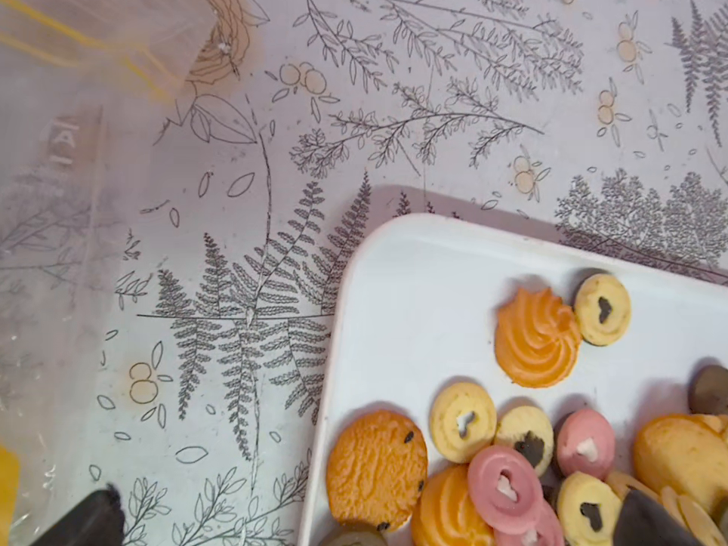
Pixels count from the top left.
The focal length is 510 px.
is the white tray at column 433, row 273 more right than the gripper fingers
[A] No
[B] Yes
B
How far should the end effector advance along its axis to be level with the white tray?
[A] 4.6 inches
[B] 2.5 inches
A
